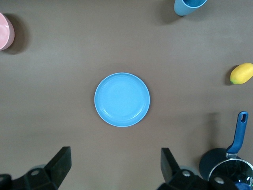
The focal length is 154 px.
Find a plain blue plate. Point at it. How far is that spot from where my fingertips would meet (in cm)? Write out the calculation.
Where the fingertips would meet: at (117, 151), depth: about 16.4 cm
Plain blue plate: at (122, 99), depth: about 55.9 cm
Ahead = object depth - fingertip depth = 55.9 - 16.4 = 39.5 cm
Right of the fingertips: about -0.8 cm
Down from the fingertips: about -4.6 cm
Total distance = sqrt(ahead^2 + right^2 + down^2) = sqrt(39.5^2 + (-0.8)^2 + (-4.6)^2) = 39.8 cm
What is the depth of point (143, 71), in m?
0.550
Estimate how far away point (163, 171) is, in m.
0.137
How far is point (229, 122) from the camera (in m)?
0.582
